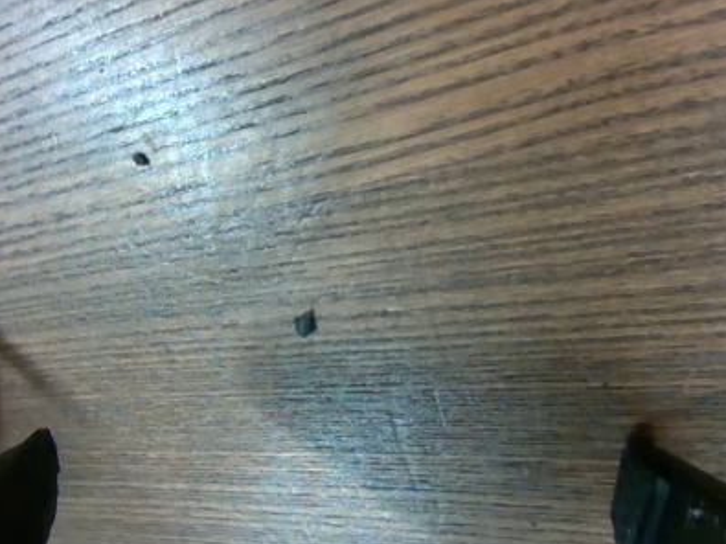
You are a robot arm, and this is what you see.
Please give distance of point column 427, row 170 from point column 125, row 105. Measure in inches. Number only. 2.2
Guess how far point column 427, row 170 is from the lens. Measure in inches. Number only. 3.6
Next, the distance between point column 432, row 351 and point column 469, row 535. Measure in inches. Number only. 1.5
Tell me the distance from the camera to point column 98, row 324. Measure in inches. Number only. 4.9
Let me know the depth of point column 353, row 368. Measure in inches. Number only. 4.3
Measure how far point column 98, row 324 and point column 282, row 146 are from each other. Measure in inches. Number only. 2.4
Please report the distance between the lens and point column 432, row 351. Measure in inches. Number only. 4.0
Tell me the distance from the viewpoint to point column 282, row 146. Measure in inches. Number only. 3.9
